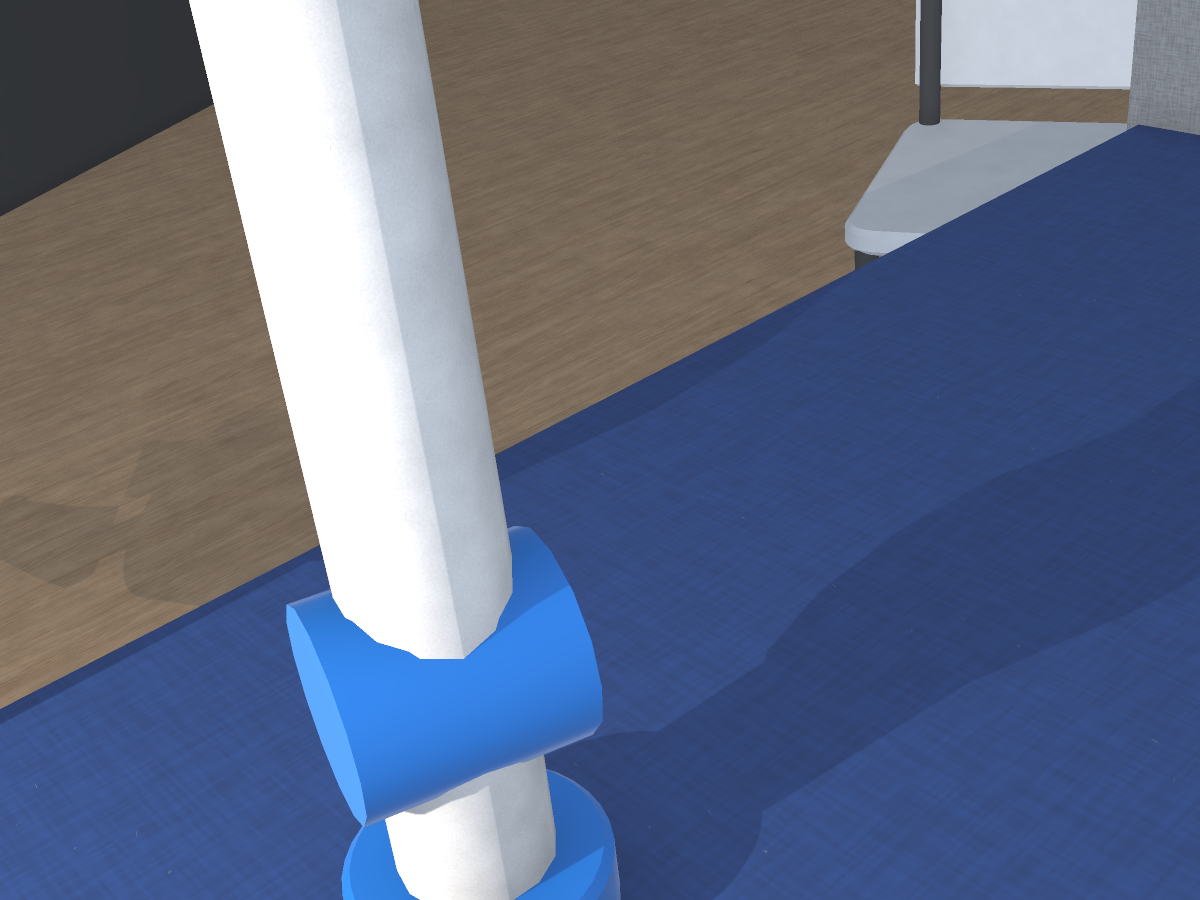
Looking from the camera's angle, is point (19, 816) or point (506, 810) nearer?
point (506, 810)

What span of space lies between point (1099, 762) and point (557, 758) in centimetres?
25.2

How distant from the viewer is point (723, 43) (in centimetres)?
419.5

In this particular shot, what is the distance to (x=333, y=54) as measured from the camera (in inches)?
16.42

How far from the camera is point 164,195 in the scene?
349.3 centimetres

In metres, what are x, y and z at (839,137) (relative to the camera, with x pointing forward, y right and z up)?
(3.373, 0.557, 0.727)

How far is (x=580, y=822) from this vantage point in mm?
613

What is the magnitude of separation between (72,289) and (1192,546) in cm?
266.3

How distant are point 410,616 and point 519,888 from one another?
0.143 meters

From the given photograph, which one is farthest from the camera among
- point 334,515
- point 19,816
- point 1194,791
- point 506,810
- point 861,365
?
point 861,365

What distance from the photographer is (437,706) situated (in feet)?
1.683

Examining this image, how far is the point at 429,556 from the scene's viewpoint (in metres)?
0.497

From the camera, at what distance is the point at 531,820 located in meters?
0.572

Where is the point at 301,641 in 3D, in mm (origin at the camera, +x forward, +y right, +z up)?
(539, -111, -71)

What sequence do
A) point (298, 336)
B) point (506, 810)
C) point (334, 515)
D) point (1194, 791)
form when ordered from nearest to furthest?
point (298, 336) < point (334, 515) < point (506, 810) < point (1194, 791)

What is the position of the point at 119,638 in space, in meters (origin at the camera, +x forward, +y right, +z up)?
(1.909, -0.633, -0.248)

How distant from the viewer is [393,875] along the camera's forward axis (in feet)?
1.960

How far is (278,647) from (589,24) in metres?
4.019

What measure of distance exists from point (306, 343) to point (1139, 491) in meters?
0.569

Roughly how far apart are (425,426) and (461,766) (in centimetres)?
13.4

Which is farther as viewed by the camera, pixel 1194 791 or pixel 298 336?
pixel 1194 791

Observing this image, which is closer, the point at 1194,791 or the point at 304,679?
the point at 304,679

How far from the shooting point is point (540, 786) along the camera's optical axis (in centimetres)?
57.5
